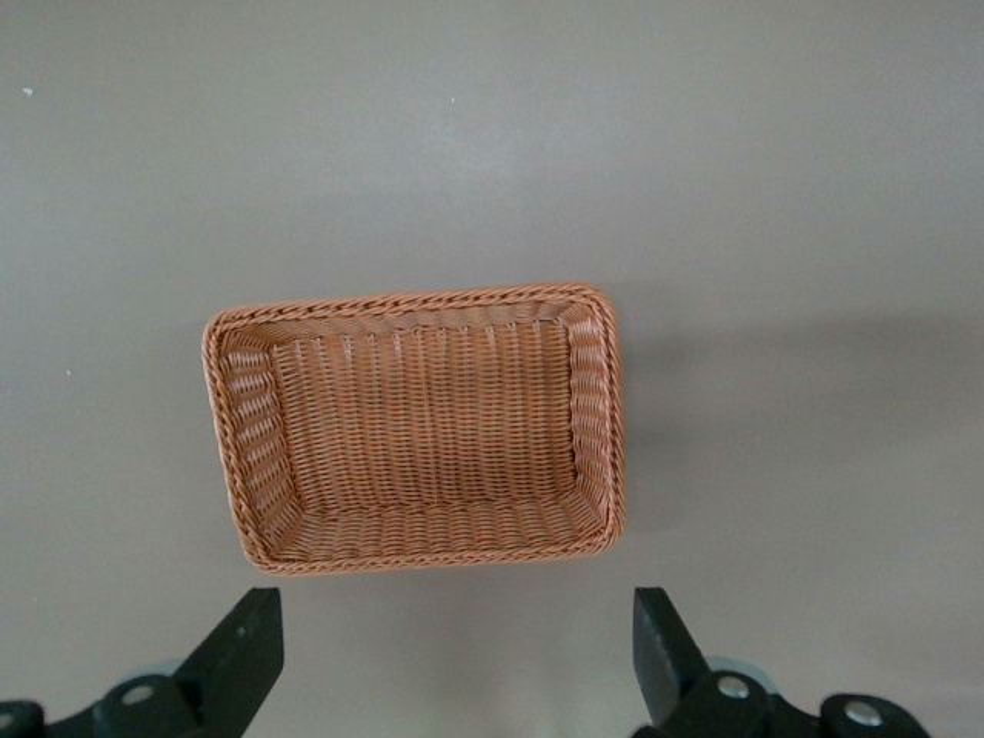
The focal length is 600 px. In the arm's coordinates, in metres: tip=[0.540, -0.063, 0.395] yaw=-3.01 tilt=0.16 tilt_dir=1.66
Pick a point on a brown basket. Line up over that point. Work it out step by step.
Brown basket: pixel (435, 429)
Where the gripper would land: (487, 338)
Error right in the picture: about -0.051 m
Error up in the picture: about -0.086 m
Picture right, in the arm's axes = (cos(yaw), sin(yaw)) = (cos(-3.01), sin(-3.01)) = (-0.991, -0.131)
Picture up, in the arm's axes = (-sin(yaw), cos(yaw)) = (0.131, -0.991)
Move = error right * picture right + error up * picture up = -0.051 * (-0.991, -0.131) + (-0.086) * (0.131, -0.991) = (0.039, 0.092) m
Goal = tip + move = (0.540, -0.063) + (0.039, 0.092) = (0.579, 0.029) m
Distance to move = sqrt(0.039^2 + 0.092^2) = 0.100 m
Lined up before moving (within 0.02 m)? 0.100 >= 0.02, so no
